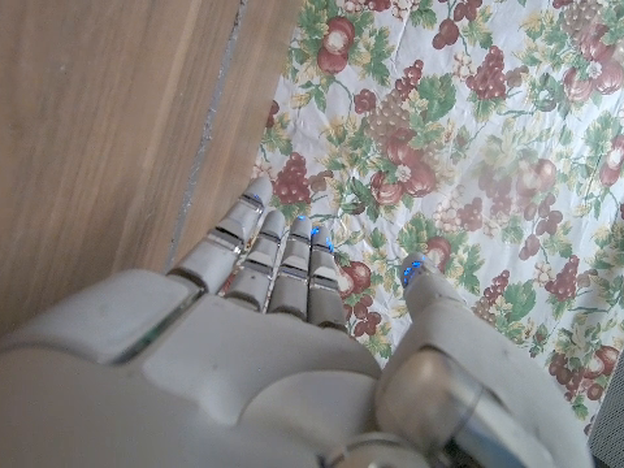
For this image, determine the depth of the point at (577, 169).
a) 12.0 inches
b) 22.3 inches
b) 22.3 inches
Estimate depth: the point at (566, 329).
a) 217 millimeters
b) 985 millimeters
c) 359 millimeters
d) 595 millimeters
d) 595 millimeters
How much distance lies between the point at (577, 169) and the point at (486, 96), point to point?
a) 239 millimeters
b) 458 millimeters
a) 239 millimeters
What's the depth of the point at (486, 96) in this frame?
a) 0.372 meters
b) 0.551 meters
b) 0.551 meters
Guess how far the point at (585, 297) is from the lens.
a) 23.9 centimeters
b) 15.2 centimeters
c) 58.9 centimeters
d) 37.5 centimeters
c) 58.9 centimeters
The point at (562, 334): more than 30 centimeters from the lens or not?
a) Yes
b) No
a) Yes
